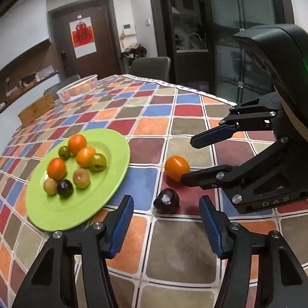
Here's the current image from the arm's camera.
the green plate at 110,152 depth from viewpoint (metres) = 0.241
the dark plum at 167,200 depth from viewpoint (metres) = 0.149
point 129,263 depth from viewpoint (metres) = 0.118
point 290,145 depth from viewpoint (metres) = 0.073
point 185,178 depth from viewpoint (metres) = 0.141
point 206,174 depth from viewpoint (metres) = 0.122
